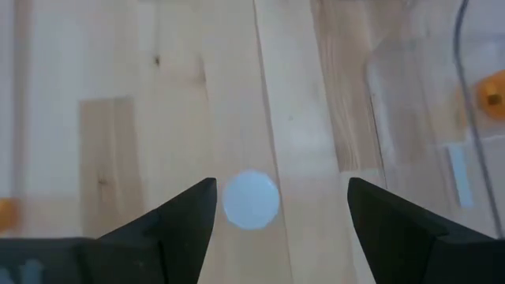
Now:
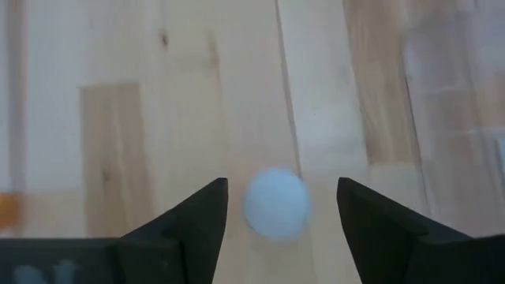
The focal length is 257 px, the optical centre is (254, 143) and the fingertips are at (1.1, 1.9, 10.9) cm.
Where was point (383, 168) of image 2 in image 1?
[351, 174]
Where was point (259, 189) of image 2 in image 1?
[237, 189]
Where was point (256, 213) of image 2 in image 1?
[234, 207]
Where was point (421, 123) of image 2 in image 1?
[384, 135]
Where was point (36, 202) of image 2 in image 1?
[35, 207]
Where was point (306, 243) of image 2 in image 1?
[282, 239]
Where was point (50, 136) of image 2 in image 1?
[50, 144]
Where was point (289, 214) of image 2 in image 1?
[261, 208]
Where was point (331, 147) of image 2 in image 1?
[305, 154]
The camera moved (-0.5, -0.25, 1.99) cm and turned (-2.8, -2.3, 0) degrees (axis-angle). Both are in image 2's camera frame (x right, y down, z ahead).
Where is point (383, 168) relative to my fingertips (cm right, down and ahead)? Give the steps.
In image 1: (351, 174)
Lens distortion: small
With the camera's turn undone = (351, 174) rotated by (2.8, 2.3, 0) degrees = (362, 162)
Parallax in x = 362 − 383 = -21 px
Pixels from centre = 362 − 254 = 108 px
Depth = (focal length × move right − pixels from centre × move ahead) ÷ parallax = (257 × (-0.5) − 108 × 1.99) ÷ (-21) = (-128.5 − 214.92) ÷ (-21) = -343.42 ÷ (-21) = 16.4 cm
Right of the camera = (x − centre x) × depth ÷ focal length = (383 − 254) × 16.4 ÷ 257 = 8.2 cm
Down from the camera = (y − centre y) × depth ÷ focal length = (168 − 143) × 16.4 ÷ 257 = 1.6 cm
From the fingertips = (right, down, depth) − fingertips = (8.2, 1.6, 16.4) − (1.1, 1.9, 10.9) = (7.1, -0.3, 5.5) cm
Would closing now pinch that exact spot? no
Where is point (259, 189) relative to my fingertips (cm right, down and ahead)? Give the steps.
In image 1: (237, 189)
Lens distortion: small
With the camera's turn undone = (237, 189) rotated by (2.8, 2.3, 0) degrees = (247, 176)
Parallax in y = 176 − 189 = -13 px
Pixels from centre = 176 − 143 = 33 px
Depth = (focal length × move down − pixels from centre × move ahead) ÷ parallax = (257 × (-0.25) − 33 × 1.99) ÷ (-13) = (-64.25 − 65.67) ÷ (-13) = -129.92 ÷ (-13) = 10.0 cm
Right of the camera = (x − centre x) × depth ÷ focal length = (259 − 254) × 10.0 ÷ 257 = 0.2 cm
Down from the camera = (y − centre y) × depth ÷ focal length = (189 − 143) × 10.0 ÷ 257 = 1.8 cm
From the fingertips = (right, down, depth) − fingertips = (0.2, 1.8, 10.0) − (1.1, 1.9, 10.9) = (-0.9, -0.1, -0.9) cm
Would closing now pinch that exact spot? yes
